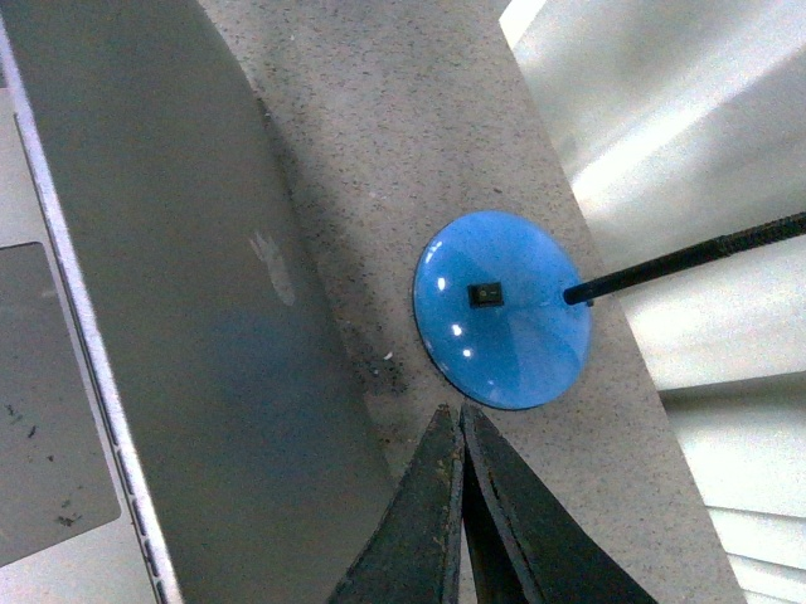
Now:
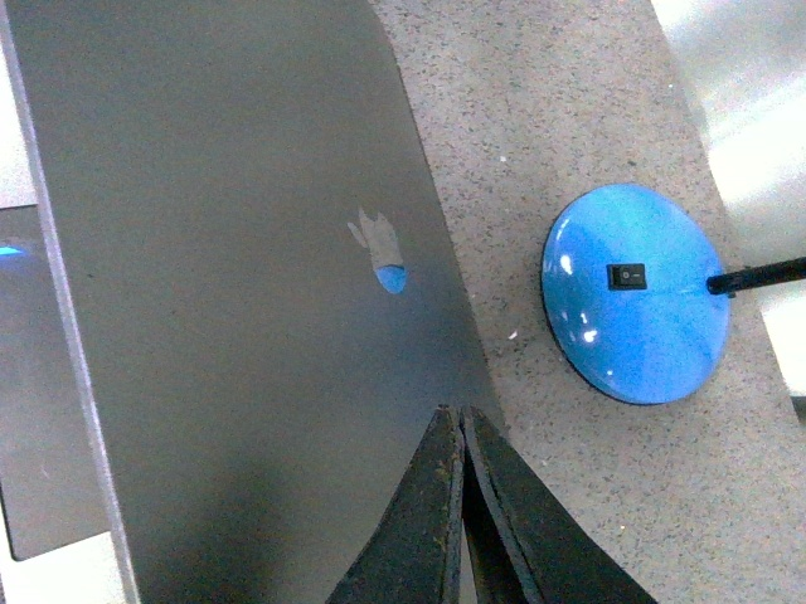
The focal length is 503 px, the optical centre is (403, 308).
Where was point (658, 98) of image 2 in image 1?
[519, 132]
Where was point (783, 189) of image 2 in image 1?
[629, 207]
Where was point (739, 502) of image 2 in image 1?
[614, 491]
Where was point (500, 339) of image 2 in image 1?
[376, 360]
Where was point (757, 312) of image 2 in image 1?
[622, 317]
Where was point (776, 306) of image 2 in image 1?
[642, 309]
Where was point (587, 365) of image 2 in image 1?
[463, 377]
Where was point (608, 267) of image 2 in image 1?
[469, 287]
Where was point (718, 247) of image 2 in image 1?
[582, 261]
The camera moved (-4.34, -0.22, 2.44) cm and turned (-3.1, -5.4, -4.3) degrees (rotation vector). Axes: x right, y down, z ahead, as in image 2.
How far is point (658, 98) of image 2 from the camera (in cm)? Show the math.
Same point in image 1: (519, 132)
Lens distortion: small
With the camera's turn undone = (519, 132) rotated by (3.1, 5.4, 4.3) degrees = (588, 107)
Disparity in x = 588 - 658 = -70 px
Pixels from centre = 588 - 403 = 185 px
Depth = (focal length * move right - pixels from centre * move ahead) / disparity = (503 * (-4.34) - 185 * 2.44) / (-70) = (-2183.02 - 451.4) / (-70) = -2634.42 / (-70) = 37.6 cm
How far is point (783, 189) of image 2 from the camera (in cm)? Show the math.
Same point in image 1: (629, 207)
Lens distortion: small
With the camera's turn undone = (629, 207) rotated by (3.1, 5.4, 4.3) degrees = (700, 193)
Disparity in x = 700 - 783 = -83 px
Pixels from centre = 700 - 403 = 297 px
Depth = (focal length * move right - pixels from centre * move ahead) / disparity = (503 * (-4.34) - 297 * 2.44) / (-83) = (-2183.02 - 724.68) / (-83) = -2907.7 / (-83) = 35.0 cm
